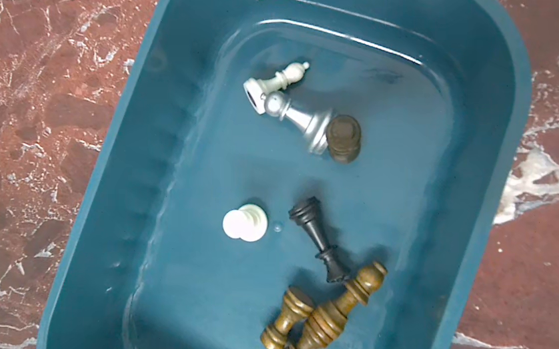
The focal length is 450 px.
farther from viewpoint the point at (271, 286) vs the point at (87, 198):
The point at (271, 286).
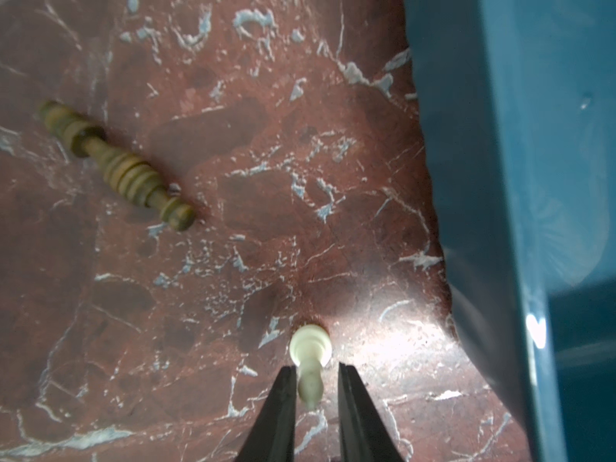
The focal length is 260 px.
farther from viewpoint the storage box at pixel (547, 161) vs the desk at pixel (147, 339):
The desk.
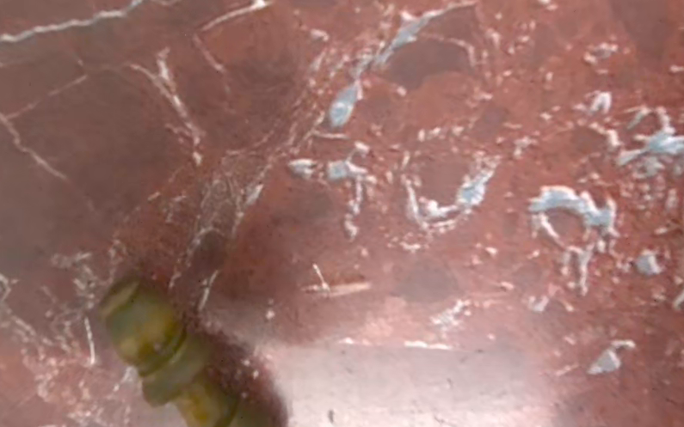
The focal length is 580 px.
farther from viewpoint the point at (571, 297) vs the point at (218, 153):
The point at (571, 297).
